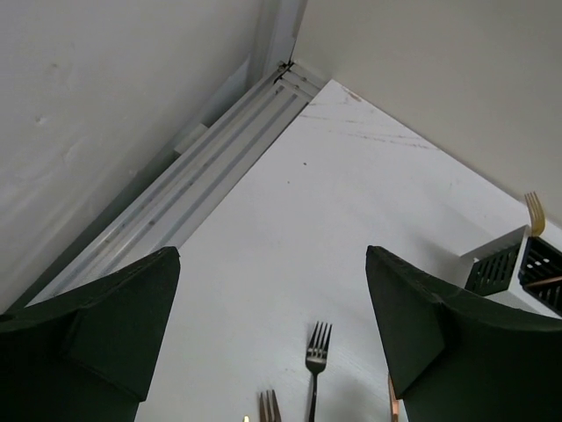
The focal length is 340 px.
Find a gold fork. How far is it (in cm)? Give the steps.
Position in the image: (531, 198)
Edges: (532, 192), (539, 234)
Apparent size = √((539 - 532)² + (234 - 192)²) = 43 px
True size ≈ 5.3 cm
Distance from the camera = focal length · true size / apparent size = 340 · 5.3 / 43 = 41.9 cm
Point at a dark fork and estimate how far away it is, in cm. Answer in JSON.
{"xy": [317, 352], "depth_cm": 42.9}
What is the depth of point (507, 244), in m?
0.458
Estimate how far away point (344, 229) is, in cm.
52.1
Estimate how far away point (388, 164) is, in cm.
60.0
